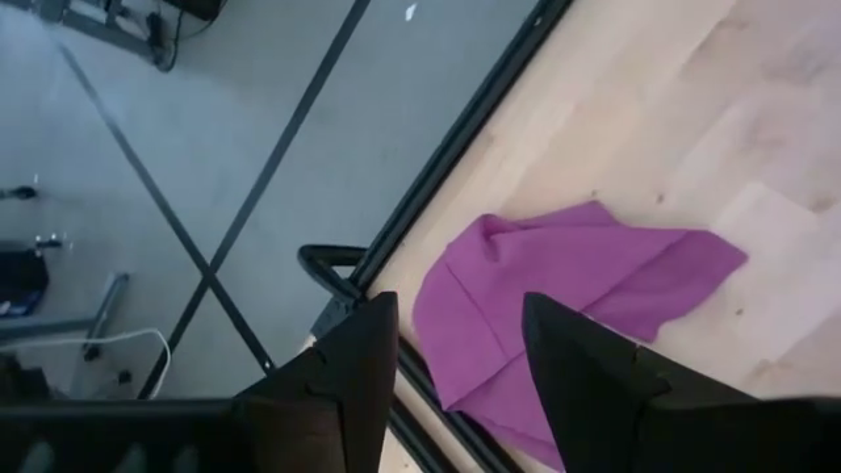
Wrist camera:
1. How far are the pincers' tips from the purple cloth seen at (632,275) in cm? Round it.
27 centimeters
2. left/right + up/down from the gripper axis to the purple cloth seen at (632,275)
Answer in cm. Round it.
15 centimeters to the right / 8 centimeters down
